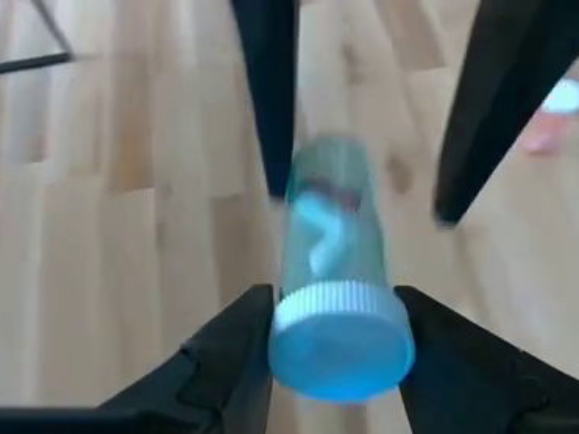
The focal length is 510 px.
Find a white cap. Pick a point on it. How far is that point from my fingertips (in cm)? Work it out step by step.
Where the fingertips would meet: pixel (342, 311), depth ≈ 11.0 cm
White cap: pixel (342, 352), depth ≈ 8.7 cm
Forward = object depth - fingertip depth = 8.7 - 11.0 = -2.3 cm
Right of the fingertips ≈ -0.2 cm
Down from the fingertips ≈ 0.3 cm
Total distance = √(forward² + right² + down²) = √((-2.3)² + (-0.2)² + 0.3²) = 2.3 cm
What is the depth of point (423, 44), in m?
0.457
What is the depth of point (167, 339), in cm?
35.4
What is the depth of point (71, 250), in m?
0.387
